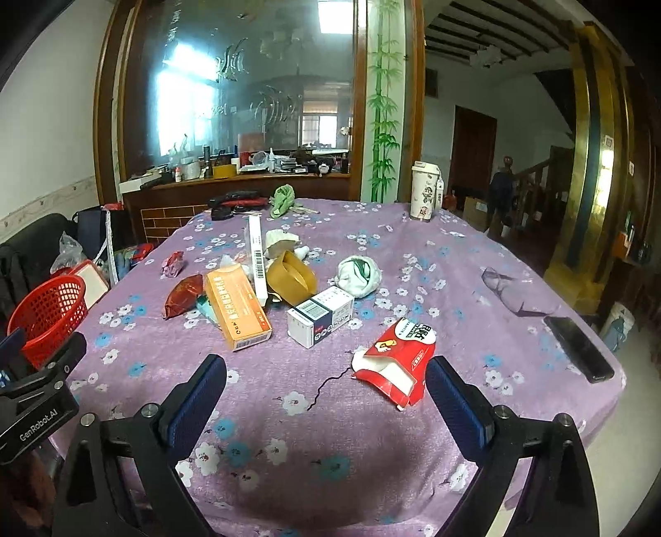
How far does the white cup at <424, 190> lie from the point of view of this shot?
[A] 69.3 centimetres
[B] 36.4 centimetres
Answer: A
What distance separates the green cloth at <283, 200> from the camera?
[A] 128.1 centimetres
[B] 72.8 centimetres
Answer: B
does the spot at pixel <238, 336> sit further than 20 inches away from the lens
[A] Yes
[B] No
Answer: B
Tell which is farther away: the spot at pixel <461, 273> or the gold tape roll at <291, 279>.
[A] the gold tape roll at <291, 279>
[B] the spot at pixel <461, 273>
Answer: B
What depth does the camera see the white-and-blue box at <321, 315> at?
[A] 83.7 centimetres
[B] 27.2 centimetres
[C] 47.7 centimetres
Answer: B
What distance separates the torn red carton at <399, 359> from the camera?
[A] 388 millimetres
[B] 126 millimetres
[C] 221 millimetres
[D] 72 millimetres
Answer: C
